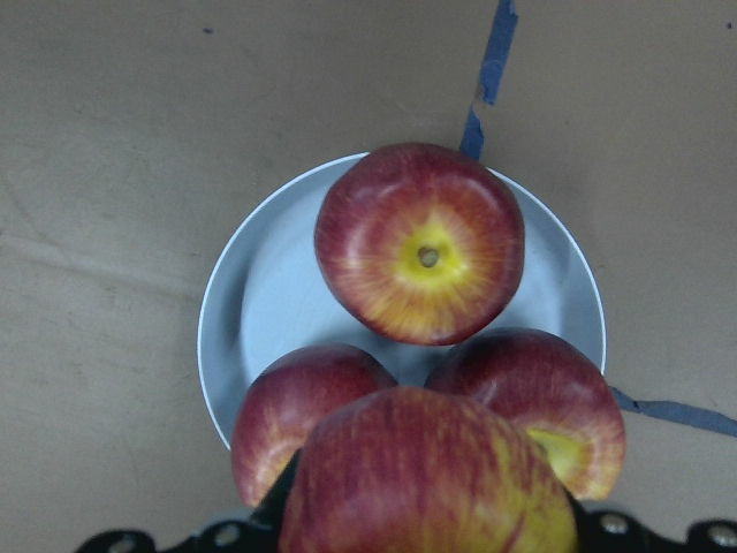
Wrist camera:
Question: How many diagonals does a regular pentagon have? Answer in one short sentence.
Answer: A regular pentagon has five diagonals.

Question: What's the z-distance of the spot at pixel (205, 38) from the camera, in centimeters? Just the number.
Answer: 23.6

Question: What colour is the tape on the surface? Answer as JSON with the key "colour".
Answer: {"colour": "blue"}

Question: What's the camera-distance offset of the spot at pixel (213, 421) beyond the spot at pixel (250, 402), in centimeters? Just the number.
Answer: 3.4

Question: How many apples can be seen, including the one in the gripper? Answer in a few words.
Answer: Four apples.

Question: Which is nearest the camera out of the spot at pixel (218, 463) and the streaky pinkish-red apple at (428, 475)?
Answer: streaky pinkish-red apple at (428, 475)

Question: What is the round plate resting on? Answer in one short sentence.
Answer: The plate is resting on a flat brownish-grey surface.

